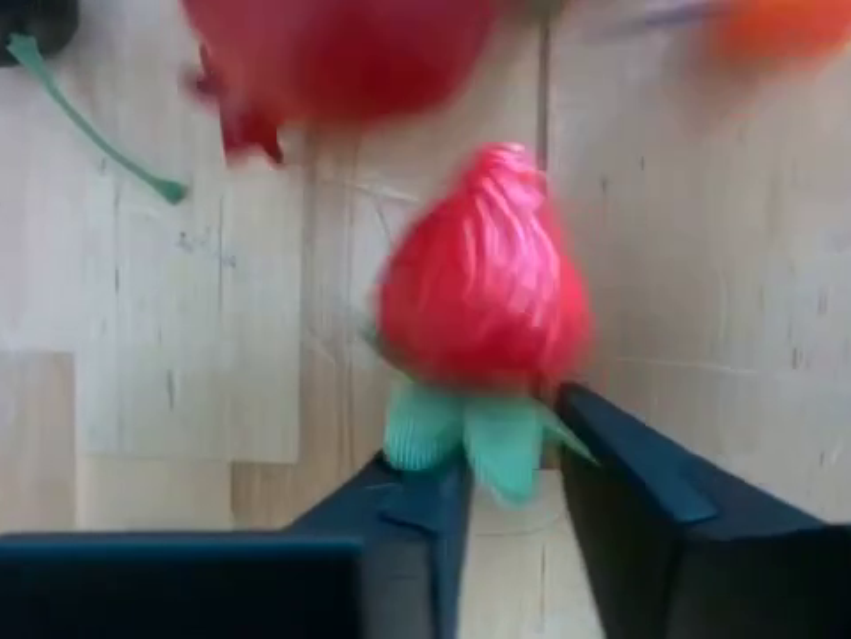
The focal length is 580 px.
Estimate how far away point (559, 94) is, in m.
0.108
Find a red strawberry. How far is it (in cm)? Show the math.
Pixel: (484, 322)
Endpoints: (442, 200), (509, 389)
Size in the image = √((509 - 442)² + (389 - 200)²) = 201 px
True size ≈ 3.4 cm
Depth = focal length · true size / size in the image = 580 · 3.4 / 201 = 9.8 cm
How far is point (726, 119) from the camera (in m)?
0.108
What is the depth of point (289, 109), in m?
0.100
